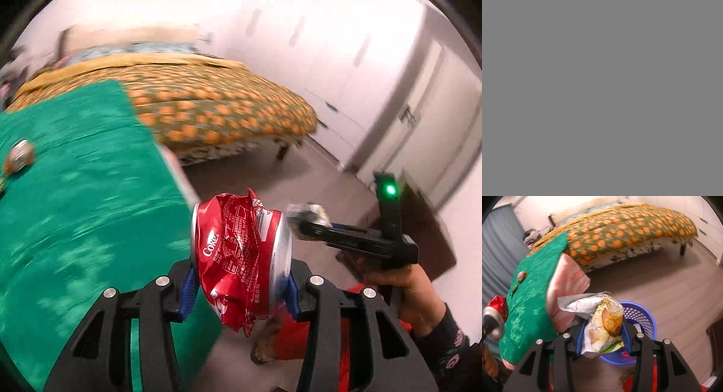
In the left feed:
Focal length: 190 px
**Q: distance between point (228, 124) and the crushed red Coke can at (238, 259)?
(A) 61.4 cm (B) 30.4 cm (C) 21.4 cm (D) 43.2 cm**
A

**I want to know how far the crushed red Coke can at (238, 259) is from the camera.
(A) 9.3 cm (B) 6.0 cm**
A

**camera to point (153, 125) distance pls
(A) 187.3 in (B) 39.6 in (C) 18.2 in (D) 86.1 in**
C

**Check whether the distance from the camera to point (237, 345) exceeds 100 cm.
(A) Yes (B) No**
B

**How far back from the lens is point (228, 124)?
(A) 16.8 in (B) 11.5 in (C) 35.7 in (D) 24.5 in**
D

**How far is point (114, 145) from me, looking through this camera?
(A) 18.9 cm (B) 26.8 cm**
B

